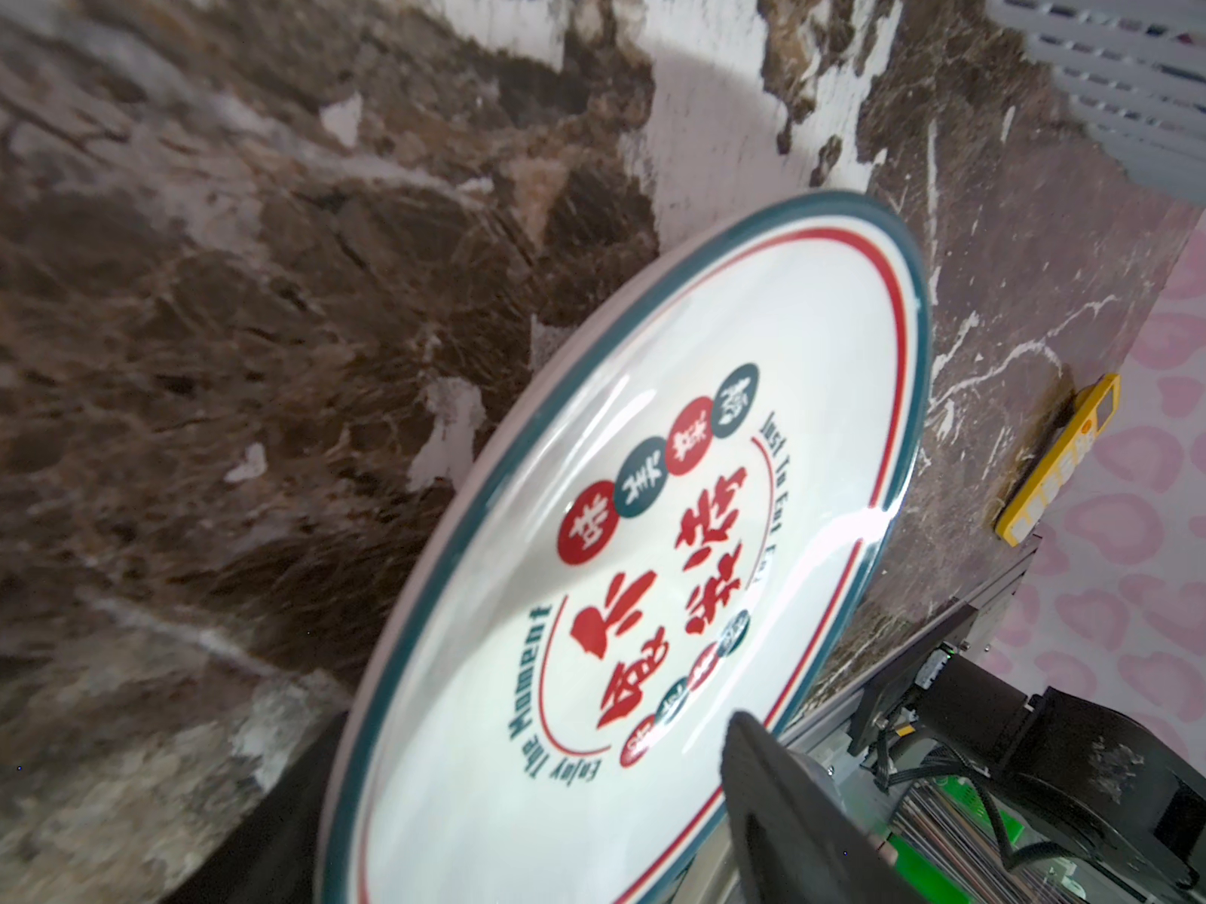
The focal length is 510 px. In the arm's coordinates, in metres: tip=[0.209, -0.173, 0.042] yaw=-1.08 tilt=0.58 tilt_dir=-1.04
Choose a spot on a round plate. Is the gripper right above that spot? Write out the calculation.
Round plate: pixel (633, 591)
Where the gripper would land: (489, 673)
Offset right in the image ≈ 0.046 m
Offset up in the image ≈ -0.004 m
Image right, in the arm's axes = (cos(yaw), sin(yaw)) = (cos(-1.08), sin(-1.08)) = (0.471, -0.882)
Image up, in the arm's axes = (-sin(yaw), cos(yaw)) = (0.882, 0.471)
Move = offset right × image right + offset up × image up = 0.046 × (0.471, -0.882) + (-0.004) × (0.882, 0.471) = (0.018, -0.042) m
Goal = tip + move = (0.209, -0.173) + (0.018, -0.042) = (0.227, -0.215) m
Length of the move = √(0.018² + (-0.042)²) = 0.046 m
Lined up (within 0.02 m)? 0.046 ≥ 0.02, so no
